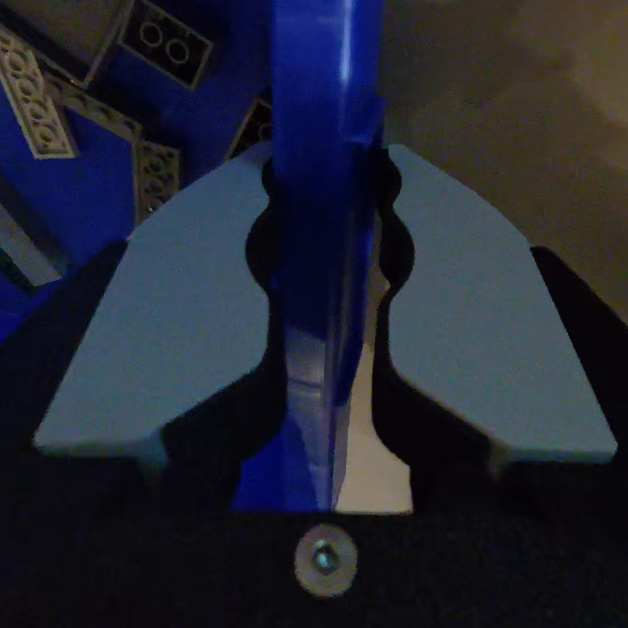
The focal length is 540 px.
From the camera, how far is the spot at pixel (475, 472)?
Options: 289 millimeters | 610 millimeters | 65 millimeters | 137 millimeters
65 millimeters
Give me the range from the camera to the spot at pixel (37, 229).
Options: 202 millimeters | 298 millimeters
202 millimeters
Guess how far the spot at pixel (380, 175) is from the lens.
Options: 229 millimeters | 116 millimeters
116 millimeters
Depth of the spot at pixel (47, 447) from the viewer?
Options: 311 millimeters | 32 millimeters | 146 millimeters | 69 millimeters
69 millimeters
